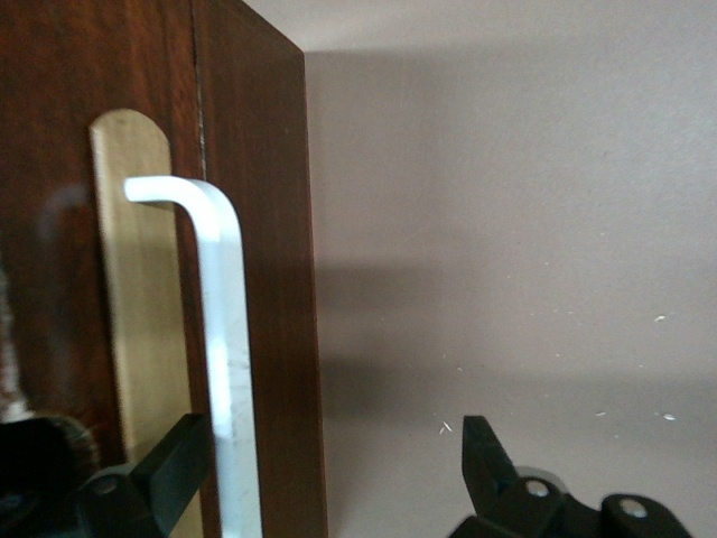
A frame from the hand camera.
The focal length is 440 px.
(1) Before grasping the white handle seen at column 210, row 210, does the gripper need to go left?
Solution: Yes
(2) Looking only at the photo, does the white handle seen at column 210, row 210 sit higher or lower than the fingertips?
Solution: Higher
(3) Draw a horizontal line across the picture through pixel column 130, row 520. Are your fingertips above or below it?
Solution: Above
